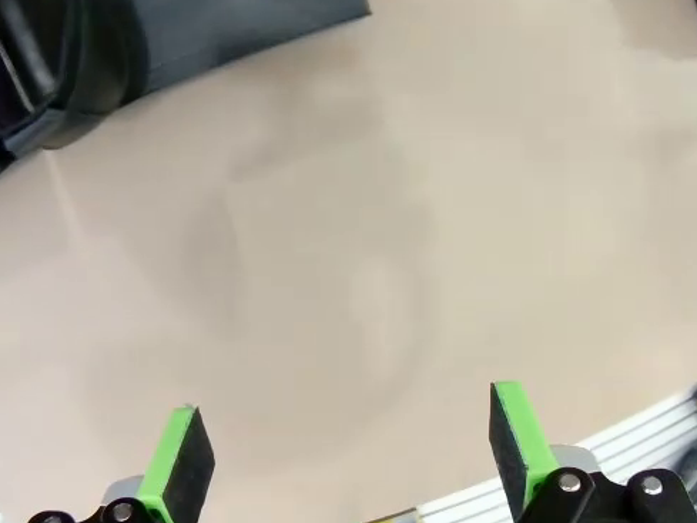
Depth estimate for pixel (679, 324), please.
a) 21.2 cm
b) 39.2 cm
c) 72.5 cm
-> b) 39.2 cm
Please tell me the depth of pixel (183, 121) as seen from the camera.
a) 31.3 cm
b) 45.6 cm
c) 97.0 cm
d) 66.5 cm
-> a) 31.3 cm
how far is it pixel (503, 244) to pixel (411, 432)
a) 16.2 cm
b) 31.8 cm
c) 62.2 cm
-> a) 16.2 cm
From where this photo was taken, how far away is pixel (503, 244)?
a) 35.5 cm
b) 18.4 cm
-> a) 35.5 cm
distance from camera to pixel (489, 170)?
a) 133.4 cm
b) 34.0 cm
c) 67.3 cm
d) 17.2 cm
-> b) 34.0 cm
